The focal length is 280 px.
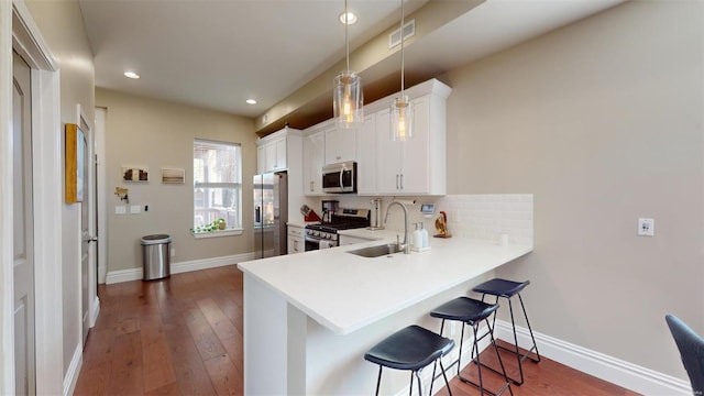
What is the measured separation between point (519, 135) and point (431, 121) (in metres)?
0.77

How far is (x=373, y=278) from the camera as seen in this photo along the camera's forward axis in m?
1.42

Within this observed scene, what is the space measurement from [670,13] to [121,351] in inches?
183

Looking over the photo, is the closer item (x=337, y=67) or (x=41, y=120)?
(x=41, y=120)

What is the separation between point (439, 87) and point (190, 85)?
3.31 metres

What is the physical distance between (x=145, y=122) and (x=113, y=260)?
7.02ft

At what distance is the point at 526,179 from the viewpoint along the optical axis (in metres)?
2.35

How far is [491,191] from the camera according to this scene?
2553 mm

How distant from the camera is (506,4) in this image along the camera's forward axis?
6.07 feet

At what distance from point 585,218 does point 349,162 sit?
2.42 metres

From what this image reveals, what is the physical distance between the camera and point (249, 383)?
166 centimetres

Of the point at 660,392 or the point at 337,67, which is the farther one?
the point at 337,67

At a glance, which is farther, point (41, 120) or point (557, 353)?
point (557, 353)

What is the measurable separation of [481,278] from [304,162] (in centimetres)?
308

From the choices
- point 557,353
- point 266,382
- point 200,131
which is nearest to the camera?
point 266,382

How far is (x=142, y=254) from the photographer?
13.9 feet

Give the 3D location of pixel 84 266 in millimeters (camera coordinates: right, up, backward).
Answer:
(-2436, -625, -2512)

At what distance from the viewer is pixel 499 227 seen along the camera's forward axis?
98.3 inches

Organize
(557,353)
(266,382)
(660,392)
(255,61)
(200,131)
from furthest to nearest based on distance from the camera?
(200,131)
(255,61)
(557,353)
(660,392)
(266,382)

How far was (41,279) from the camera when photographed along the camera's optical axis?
1.49 m

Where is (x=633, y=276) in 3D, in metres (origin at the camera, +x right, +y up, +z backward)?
(1.91, -0.53, -1.88)

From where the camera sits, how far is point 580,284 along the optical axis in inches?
82.7

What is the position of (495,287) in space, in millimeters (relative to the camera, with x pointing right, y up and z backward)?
(1053, -657, -2025)
